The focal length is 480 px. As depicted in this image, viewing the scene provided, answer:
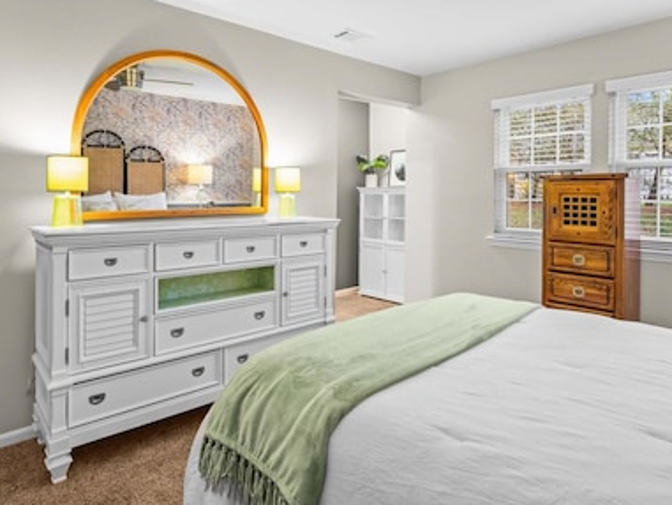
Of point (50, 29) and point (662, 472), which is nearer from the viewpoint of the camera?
point (662, 472)

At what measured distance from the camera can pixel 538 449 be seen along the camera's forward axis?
3.85 feet

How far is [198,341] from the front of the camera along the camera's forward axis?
9.33 ft

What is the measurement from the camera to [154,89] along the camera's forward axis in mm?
2995

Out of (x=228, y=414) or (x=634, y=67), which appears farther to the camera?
(x=634, y=67)

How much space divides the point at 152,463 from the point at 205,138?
197 centimetres

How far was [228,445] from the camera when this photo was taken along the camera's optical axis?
5.20 ft

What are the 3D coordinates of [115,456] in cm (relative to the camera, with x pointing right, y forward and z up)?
(-112, 259, -102)

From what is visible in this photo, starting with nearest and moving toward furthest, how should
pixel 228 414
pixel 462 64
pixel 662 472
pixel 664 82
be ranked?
pixel 662 472, pixel 228 414, pixel 664 82, pixel 462 64

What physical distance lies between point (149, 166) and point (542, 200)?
3.05 metres

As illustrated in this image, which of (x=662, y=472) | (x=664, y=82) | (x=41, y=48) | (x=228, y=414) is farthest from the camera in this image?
(x=664, y=82)

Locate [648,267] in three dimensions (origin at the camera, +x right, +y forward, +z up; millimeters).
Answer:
(2323, 3547, -90)

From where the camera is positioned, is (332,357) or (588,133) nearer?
(332,357)

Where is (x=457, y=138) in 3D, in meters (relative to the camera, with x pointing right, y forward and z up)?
(1.21, 4.60, 1.15)

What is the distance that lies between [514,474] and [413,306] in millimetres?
1272

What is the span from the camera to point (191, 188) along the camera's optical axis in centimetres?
322

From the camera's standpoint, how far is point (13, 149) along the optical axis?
8.47 ft

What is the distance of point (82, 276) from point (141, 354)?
527 millimetres

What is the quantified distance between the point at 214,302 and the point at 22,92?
5.17 ft

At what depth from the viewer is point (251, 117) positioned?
347 cm

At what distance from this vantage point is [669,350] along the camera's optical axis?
1.81 metres

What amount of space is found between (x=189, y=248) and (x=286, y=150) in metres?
1.35

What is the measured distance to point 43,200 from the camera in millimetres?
2715
